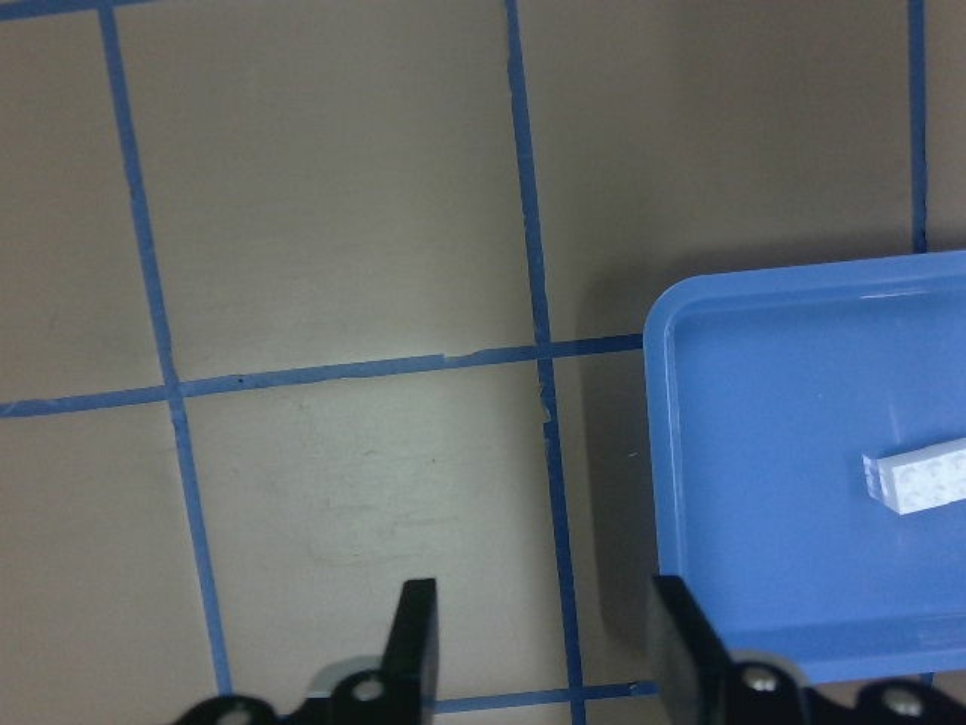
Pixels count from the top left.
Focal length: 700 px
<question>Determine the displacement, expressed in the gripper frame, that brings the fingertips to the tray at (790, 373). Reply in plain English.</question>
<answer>Measured from the fingertips in the gripper frame, the tray at (790, 373) lies 179 millimetres right, 19 millimetres up and 292 millimetres forward.</answer>
